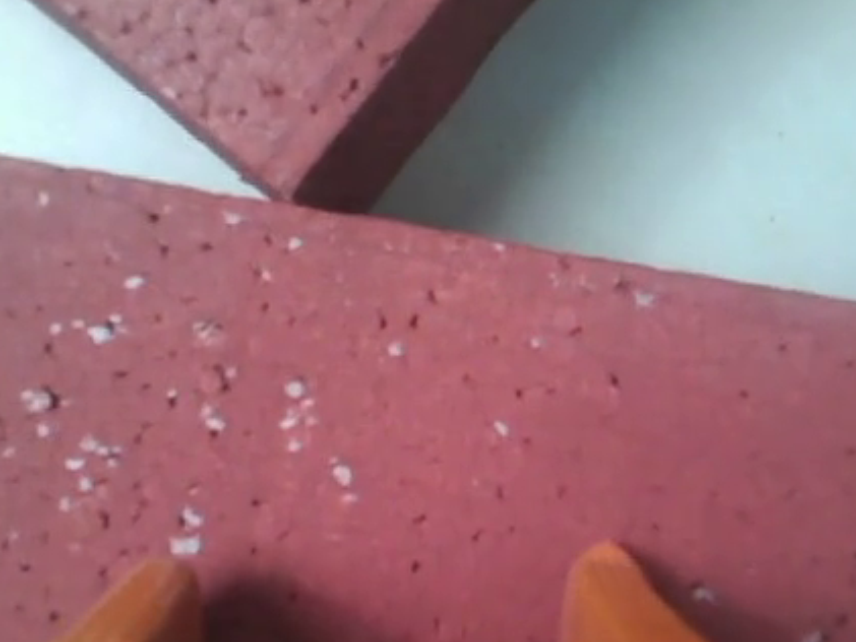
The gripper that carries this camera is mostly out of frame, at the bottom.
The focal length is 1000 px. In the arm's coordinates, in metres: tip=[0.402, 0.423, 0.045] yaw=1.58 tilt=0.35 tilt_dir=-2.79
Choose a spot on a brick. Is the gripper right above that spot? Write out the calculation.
Brick: at (33, 376)
Going straight down, the gripper lands at: (391, 623)
Gap right in the picture ≈ -0.047 m
Gap up in the picture ≈ 0.029 m
Picture right, in the arm's axes = (cos(yaw), sin(yaw)) = (cos(1.58), sin(1.58)) = (-0.009, 1.000)
Picture up, in the arm's axes = (-sin(yaw), cos(yaw)) = (-1.000, -0.009)
Move = gap right × picture right + gap up × picture up = -0.047 × (-0.009, 1.000) + 0.029 × (-1.000, -0.009) = (-0.029, -0.047) m
Target = tip + move = (0.402, 0.423) + (-0.029, -0.047) = (0.373, 0.376) m
Length of the move = √((-0.029)² + (-0.047)²) = 0.055 m
Lined up (within 0.02 m)? 0.055 ≥ 0.02, so no
